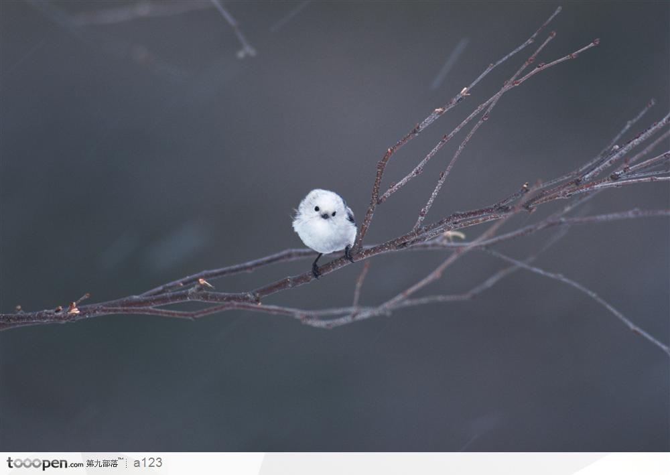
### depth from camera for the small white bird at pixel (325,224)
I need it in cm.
~77.2cm.

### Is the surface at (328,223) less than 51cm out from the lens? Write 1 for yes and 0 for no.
0

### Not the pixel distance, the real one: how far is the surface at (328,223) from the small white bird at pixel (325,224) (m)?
~0.003m.

